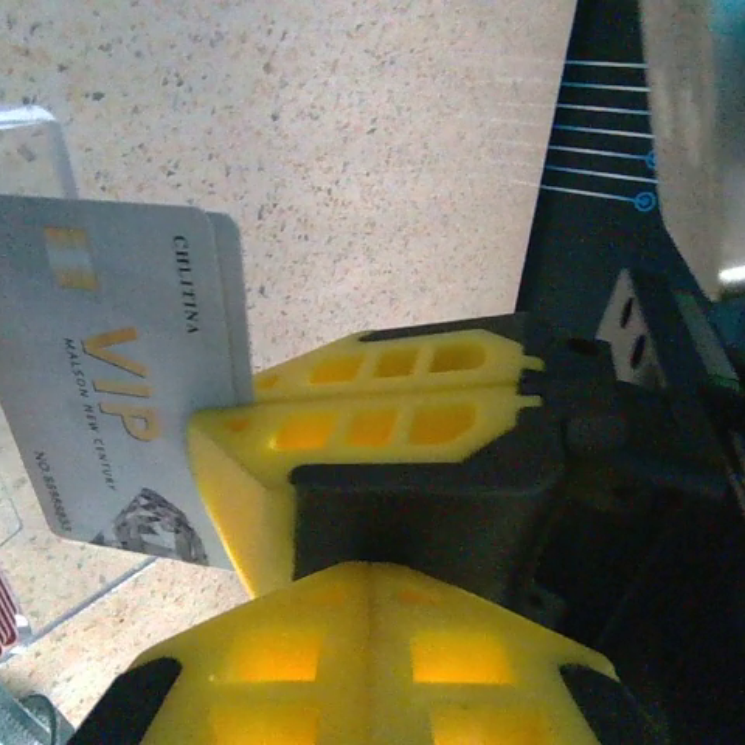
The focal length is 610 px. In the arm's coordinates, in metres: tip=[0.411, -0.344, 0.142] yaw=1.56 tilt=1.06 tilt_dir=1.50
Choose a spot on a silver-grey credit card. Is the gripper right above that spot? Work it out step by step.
Silver-grey credit card: pixel (106, 306)
Where the gripper would land: (252, 539)
Offset right in the picture ≈ 0.008 m, ignoring height (the point only appears left of the landing spot because of the viewpoint)
Offset up in the picture ≈ 0.033 m
Picture right, in the arm's axes = (cos(yaw), sin(yaw)) = (cos(1.56), sin(1.56)) = (0.011, 1.000)
Picture up, in the arm's axes = (-sin(yaw), cos(yaw)) = (-1.000, 0.011)
Move = offset right · picture right + offset up · picture up = 0.008 · (0.011, 1.000) + 0.033 · (-1.000, 0.011) = (-0.033, 0.008) m
Goal = tip + move = (0.411, -0.344) + (-0.033, 0.008) = (0.378, -0.336) m
Length of the move = √((-0.033)² + 0.008²) = 0.034 m
Lined up (within 0.02 m)? 0.034 ≥ 0.02, so no
